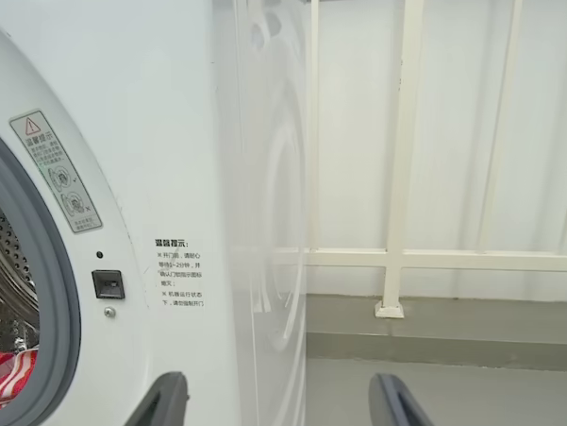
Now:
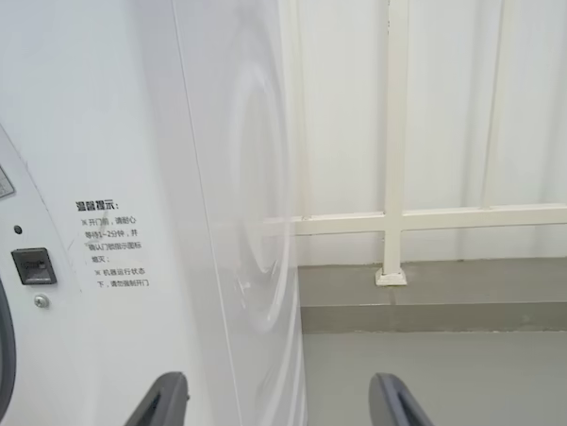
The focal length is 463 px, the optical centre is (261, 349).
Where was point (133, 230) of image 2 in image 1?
[197, 263]
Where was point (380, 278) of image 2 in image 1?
[379, 310]
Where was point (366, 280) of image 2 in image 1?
[366, 310]
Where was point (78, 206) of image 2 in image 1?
[157, 242]
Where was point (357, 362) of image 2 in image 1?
[354, 386]
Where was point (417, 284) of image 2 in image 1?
[413, 318]
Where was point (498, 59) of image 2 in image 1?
[498, 119]
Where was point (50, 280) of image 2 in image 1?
[120, 295]
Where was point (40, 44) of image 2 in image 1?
[145, 124]
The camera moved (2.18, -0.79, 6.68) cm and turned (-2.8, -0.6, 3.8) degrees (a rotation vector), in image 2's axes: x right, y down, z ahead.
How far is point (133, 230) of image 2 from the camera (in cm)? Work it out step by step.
Same point in image 1: (197, 263)
Lens distortion: small
Without the rotation = (197, 263) rotated by (2.8, 0.6, -3.8) degrees = (195, 244)
Parallax in x = 195 − 133 = 62 px
Pixels from centre = 195 − 261 = -66 px
Depth = (focal length × move right − pixels from centre × move ahead) ÷ parallax = (463 × 2.18 − (-66) × 6.68) ÷ 62 = (1009.34 − (-440.88)) ÷ 62 = 1450.22 ÷ 62 = 23.4 cm
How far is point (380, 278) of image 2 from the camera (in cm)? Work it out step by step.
Same point in image 1: (379, 310)
Lens distortion: small
Without the rotation = (379, 310) rotated by (2.8, 0.6, -3.8) degrees = (381, 279)
Parallax in x = 381 − 380 = 1 px, too small to triangulate
Depth ≈ 119.3 cm
